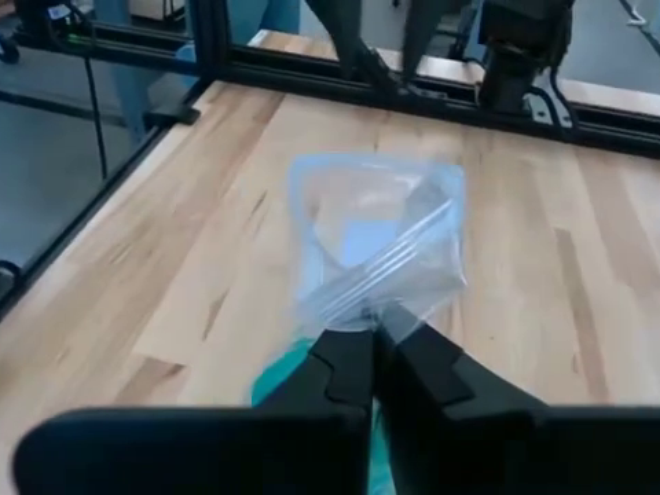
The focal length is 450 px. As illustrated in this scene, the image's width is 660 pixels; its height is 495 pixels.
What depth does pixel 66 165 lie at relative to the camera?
164.2 centimetres

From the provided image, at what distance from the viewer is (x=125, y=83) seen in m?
1.386

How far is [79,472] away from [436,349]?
5.5cm

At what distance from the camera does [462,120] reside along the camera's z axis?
1.751 ft

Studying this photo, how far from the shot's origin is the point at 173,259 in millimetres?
354

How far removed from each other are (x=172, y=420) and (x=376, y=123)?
51.8 cm

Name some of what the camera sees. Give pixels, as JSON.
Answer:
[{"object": "bandage", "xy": [274, 376]}, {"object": "clear plastic wrapper", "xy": [378, 226]}]

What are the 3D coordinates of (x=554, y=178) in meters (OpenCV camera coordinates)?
(0.240, -0.074, 0.474)

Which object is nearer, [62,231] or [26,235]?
[62,231]

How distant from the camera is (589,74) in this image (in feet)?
8.271

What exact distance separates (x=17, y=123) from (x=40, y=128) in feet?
0.377

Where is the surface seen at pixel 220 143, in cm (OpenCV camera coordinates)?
(-11.5, -11.0, 47.0)

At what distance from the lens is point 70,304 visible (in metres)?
0.317

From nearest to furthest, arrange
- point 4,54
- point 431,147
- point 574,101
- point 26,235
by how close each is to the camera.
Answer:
point 431,147
point 574,101
point 26,235
point 4,54

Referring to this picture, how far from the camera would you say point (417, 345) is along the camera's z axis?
0.253ft

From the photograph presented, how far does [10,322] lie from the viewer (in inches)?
11.94

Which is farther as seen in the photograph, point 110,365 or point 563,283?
point 563,283

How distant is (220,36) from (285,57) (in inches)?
3.50
